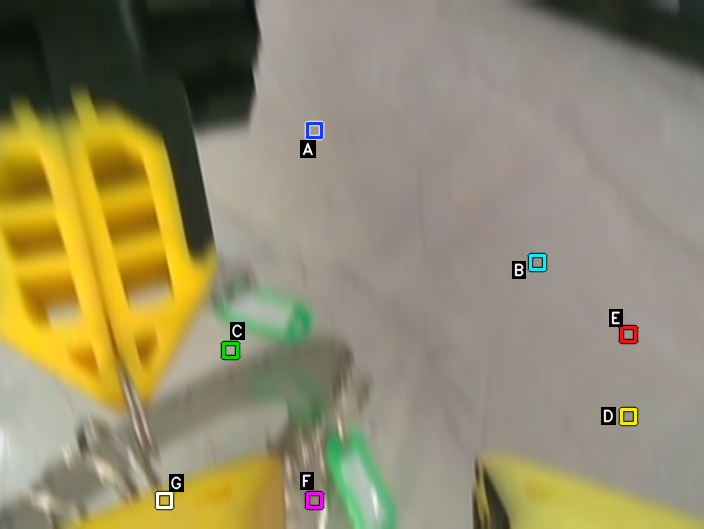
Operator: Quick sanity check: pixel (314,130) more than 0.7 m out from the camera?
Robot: Nope.
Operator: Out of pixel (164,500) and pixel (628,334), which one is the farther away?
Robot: Pixel (628,334).
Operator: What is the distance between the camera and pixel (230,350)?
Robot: Roughly 0.311 m.
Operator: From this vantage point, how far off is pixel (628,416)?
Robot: Roughly 0.312 m.
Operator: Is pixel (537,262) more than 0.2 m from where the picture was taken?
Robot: Yep.
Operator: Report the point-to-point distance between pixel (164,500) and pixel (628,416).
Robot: Roughly 0.285 m.
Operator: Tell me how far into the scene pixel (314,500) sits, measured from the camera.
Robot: Roughly 0.274 m.
